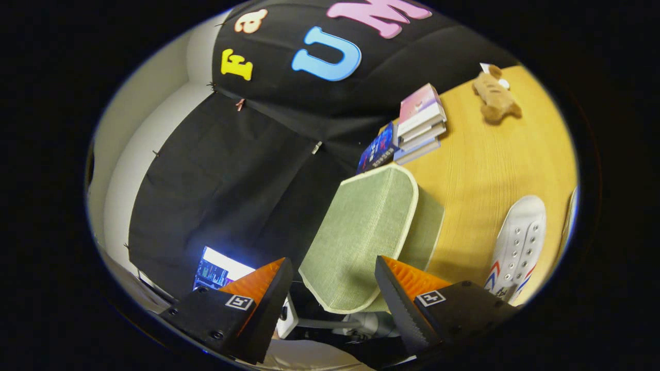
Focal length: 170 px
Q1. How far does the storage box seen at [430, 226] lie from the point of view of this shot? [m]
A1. Roughly 0.270 meters

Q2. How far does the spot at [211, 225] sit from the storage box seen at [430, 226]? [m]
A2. Roughly 1.097 meters

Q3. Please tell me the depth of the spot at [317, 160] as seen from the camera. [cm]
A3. Roughly 114.1 centimeters

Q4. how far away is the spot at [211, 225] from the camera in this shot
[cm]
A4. Roughly 81.7 centimeters

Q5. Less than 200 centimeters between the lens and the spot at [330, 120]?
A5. Yep

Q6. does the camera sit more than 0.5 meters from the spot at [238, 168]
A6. Yep

